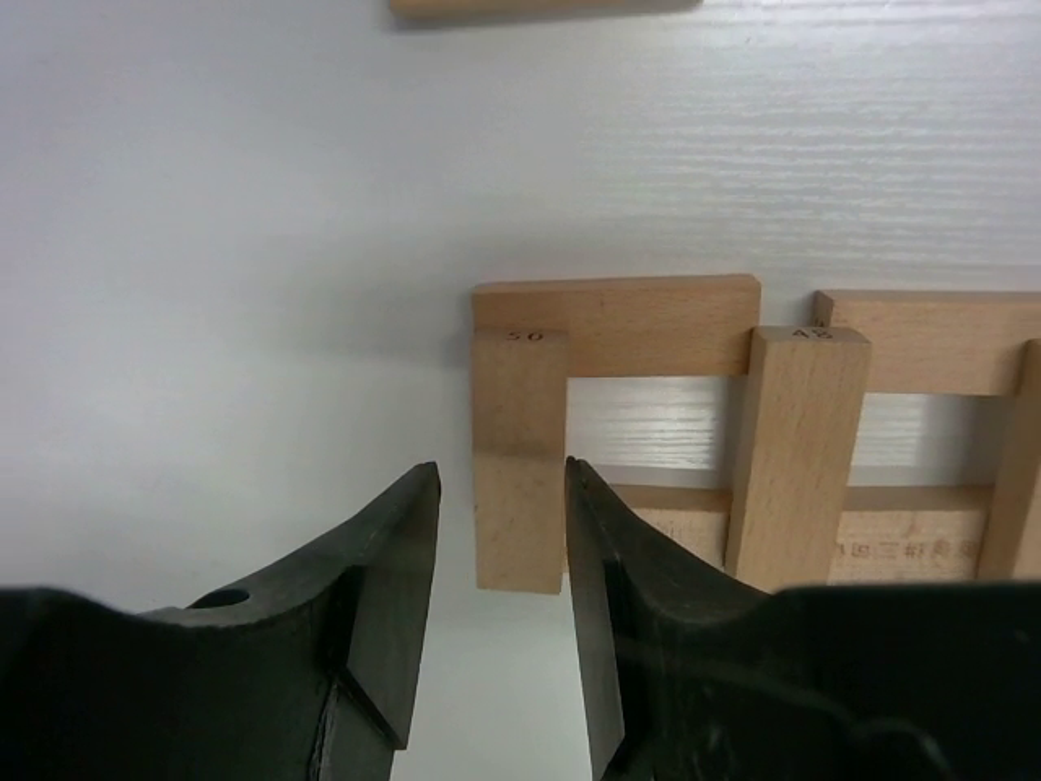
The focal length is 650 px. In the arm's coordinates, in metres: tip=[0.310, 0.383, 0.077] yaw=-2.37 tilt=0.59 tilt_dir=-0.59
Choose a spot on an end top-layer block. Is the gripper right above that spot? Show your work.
End top-layer block: at (519, 488)
Spot straight below the gripper: (514, 446)
Offset right in the picture ≈ 0.000 m
Offset up in the picture ≈ -0.013 m
Picture right, in the arm's axes = (cos(yaw), sin(yaw)) = (cos(-2.37), sin(-2.37)) = (-0.717, -0.697)
Picture up, in the arm's axes = (-sin(yaw), cos(yaw)) = (0.697, -0.717)
Move = offset right · picture right + offset up · picture up = 0.000 · (-0.717, -0.697) + (-0.013) · (0.697, -0.717) = (-0.009, 0.009) m
Goal = tip + move = (0.310, 0.383) + (-0.009, 0.009) = (0.301, 0.392) m
Distance to move = √((-0.009)² + 0.009²) = 0.013 m
Lined up (within 0.02 m)? 0.013 < 0.02, so yes
